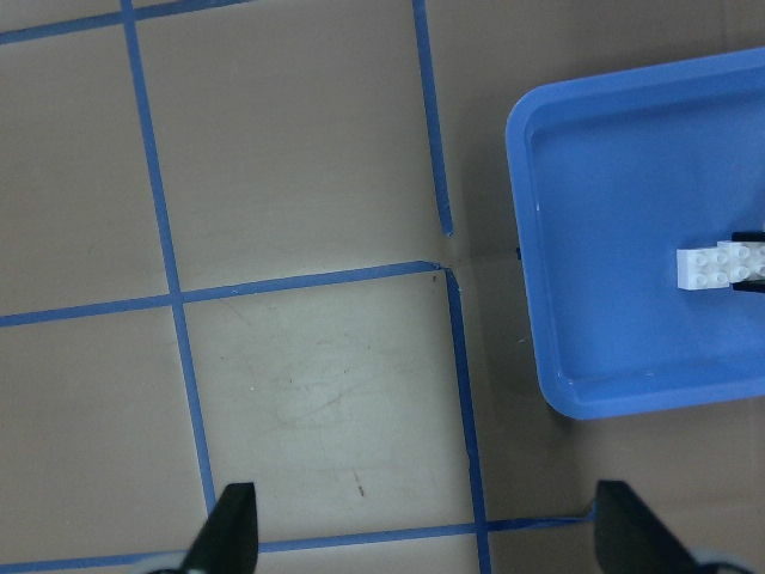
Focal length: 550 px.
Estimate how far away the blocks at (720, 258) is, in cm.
44.0
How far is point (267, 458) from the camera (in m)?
0.497
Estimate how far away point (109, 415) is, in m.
0.501
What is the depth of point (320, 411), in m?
0.489
